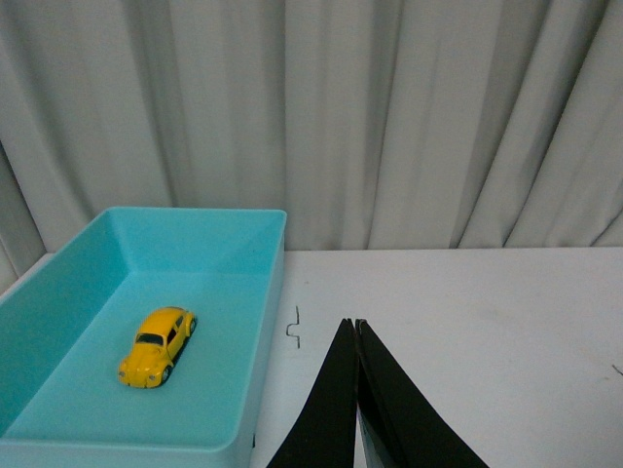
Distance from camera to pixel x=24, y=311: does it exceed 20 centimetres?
yes

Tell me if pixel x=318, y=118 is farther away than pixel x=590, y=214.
no

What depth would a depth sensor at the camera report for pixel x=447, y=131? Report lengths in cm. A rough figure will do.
48 centimetres

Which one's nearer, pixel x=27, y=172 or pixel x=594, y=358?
pixel x=594, y=358

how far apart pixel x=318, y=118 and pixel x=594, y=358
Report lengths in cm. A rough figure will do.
42 centimetres

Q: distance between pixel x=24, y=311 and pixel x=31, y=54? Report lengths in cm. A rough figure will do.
29 centimetres

